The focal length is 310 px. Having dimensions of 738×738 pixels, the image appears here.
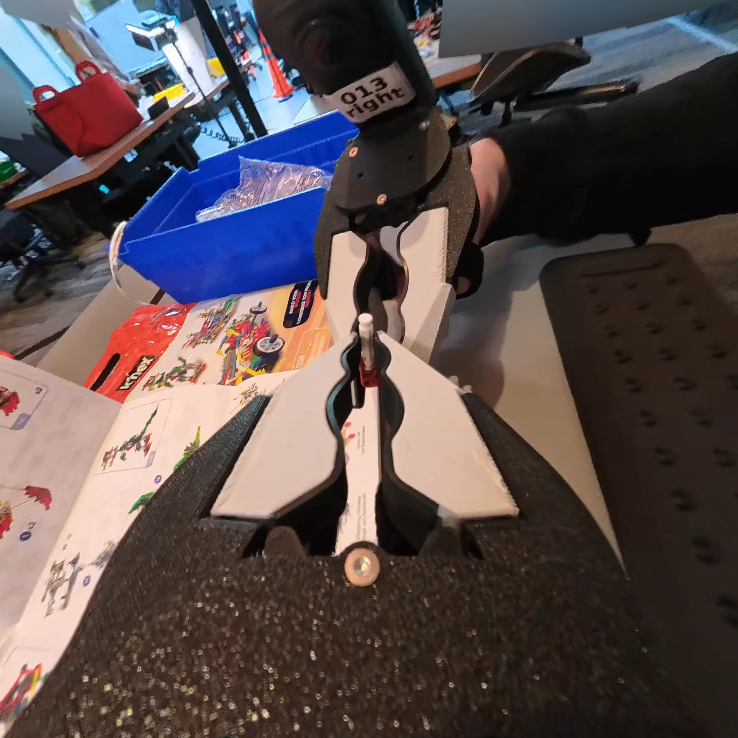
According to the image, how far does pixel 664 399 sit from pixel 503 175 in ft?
0.577

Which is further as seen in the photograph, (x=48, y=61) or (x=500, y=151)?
(x=48, y=61)

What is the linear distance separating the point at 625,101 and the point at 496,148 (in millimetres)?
101

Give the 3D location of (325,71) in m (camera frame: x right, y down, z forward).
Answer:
(-0.019, -0.133, 0.138)

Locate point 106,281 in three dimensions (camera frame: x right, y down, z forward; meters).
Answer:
(-2.244, -0.751, 2.648)

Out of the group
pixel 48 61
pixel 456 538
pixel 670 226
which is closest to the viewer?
pixel 456 538

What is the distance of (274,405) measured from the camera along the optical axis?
0.092 m

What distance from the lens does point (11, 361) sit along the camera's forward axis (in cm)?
26.2

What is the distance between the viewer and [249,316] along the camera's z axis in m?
0.366

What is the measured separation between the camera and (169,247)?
0.348 m

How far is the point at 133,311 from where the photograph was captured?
47.8 centimetres

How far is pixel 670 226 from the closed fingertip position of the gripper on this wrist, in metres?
1.460

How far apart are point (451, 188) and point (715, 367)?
0.186 metres

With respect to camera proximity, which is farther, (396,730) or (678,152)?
(678,152)

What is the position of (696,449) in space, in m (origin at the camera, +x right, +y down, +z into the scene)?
(0.170, 0.042, 0.161)

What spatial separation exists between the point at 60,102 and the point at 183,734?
2689 mm

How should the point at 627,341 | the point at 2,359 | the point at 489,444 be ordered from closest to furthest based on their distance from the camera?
the point at 489,444, the point at 627,341, the point at 2,359

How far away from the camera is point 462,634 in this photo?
0.044m

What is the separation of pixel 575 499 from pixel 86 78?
307.5 cm

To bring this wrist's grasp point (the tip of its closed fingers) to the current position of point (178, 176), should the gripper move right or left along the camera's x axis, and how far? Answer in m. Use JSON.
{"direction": "left", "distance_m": 0.287}

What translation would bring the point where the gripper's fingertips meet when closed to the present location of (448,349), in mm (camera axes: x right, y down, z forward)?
(68, -1, 113)

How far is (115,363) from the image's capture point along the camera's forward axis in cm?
39.9

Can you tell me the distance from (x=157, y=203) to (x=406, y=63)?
0.433 meters

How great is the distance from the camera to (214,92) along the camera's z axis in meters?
2.358

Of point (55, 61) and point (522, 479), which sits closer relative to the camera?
point (522, 479)

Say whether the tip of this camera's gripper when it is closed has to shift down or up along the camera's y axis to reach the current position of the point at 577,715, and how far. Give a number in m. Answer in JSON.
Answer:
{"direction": "down", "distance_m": 0.057}

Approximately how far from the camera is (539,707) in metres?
0.038
